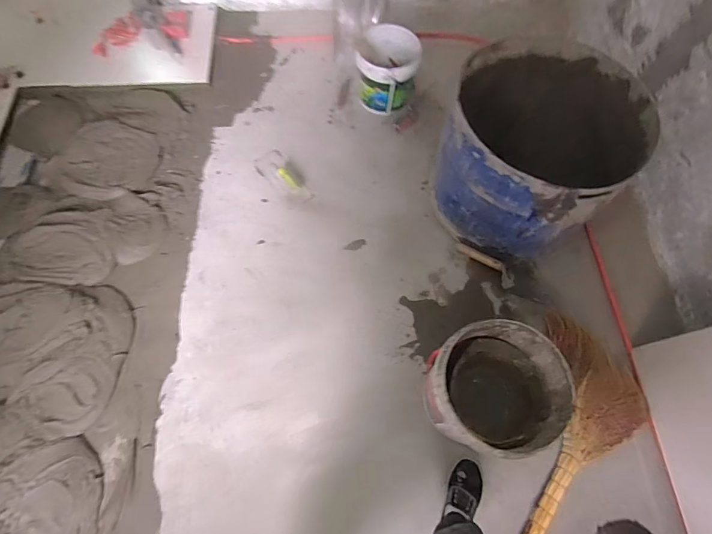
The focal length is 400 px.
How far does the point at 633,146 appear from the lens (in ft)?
3.741

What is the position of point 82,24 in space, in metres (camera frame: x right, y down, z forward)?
(-1.121, -0.996, 1.646)

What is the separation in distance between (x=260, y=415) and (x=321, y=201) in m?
0.756

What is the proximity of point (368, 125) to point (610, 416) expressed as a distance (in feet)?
4.188

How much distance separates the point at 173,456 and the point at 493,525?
0.917 meters

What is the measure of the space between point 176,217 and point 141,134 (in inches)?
15.01

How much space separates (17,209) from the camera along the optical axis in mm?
1400

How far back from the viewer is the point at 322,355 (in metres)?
1.274

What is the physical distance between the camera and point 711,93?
113.3 centimetres

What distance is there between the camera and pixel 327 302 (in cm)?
133.1

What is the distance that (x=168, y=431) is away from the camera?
1177mm

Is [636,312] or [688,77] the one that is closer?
[688,77]

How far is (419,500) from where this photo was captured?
111.5 cm

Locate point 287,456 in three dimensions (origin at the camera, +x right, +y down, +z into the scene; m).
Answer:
(-0.198, 0.546, 1.157)

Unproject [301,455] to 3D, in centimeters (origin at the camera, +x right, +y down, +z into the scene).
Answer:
(-15.9, 54.7, 116.2)

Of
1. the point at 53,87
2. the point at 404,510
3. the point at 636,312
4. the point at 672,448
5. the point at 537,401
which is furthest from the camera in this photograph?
the point at 53,87

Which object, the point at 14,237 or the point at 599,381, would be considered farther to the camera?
the point at 14,237

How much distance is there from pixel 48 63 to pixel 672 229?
237.4 cm

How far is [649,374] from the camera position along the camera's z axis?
4.188 feet

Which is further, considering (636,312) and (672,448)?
(636,312)

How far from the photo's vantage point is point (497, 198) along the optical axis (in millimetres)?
1125

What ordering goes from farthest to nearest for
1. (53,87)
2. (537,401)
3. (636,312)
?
(53,87), (636,312), (537,401)

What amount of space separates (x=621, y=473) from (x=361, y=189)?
46.37 inches
